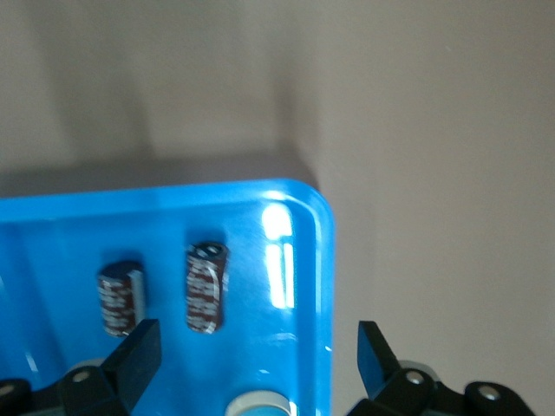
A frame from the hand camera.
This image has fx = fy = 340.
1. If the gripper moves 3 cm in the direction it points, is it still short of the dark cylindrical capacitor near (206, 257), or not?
yes
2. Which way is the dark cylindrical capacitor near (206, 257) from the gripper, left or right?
Looks like left.
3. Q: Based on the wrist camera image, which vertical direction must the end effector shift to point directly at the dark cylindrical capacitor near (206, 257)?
It has to go up to point at the dark cylindrical capacitor near (206, 257).
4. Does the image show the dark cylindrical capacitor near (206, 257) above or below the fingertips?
The dark cylindrical capacitor near (206, 257) appears above the fingertips in the image.
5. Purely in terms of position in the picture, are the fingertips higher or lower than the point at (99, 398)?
The fingertips are higher in the picture.
